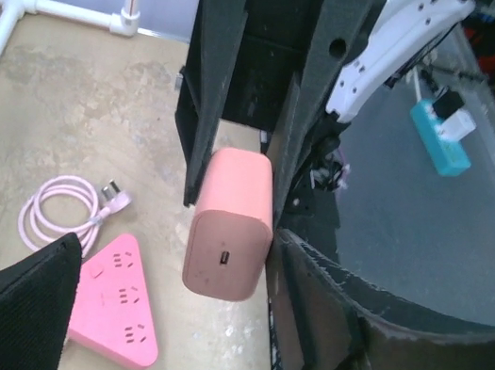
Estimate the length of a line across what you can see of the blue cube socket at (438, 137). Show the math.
Actual span ≈ 16.5 cm
Endpoints: (421, 101), (457, 174)
Span in pixels = √((457 - 421)² + (174 - 101)²) = 81 px
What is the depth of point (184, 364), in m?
0.47
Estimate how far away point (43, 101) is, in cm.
61.7
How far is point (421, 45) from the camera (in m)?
0.45
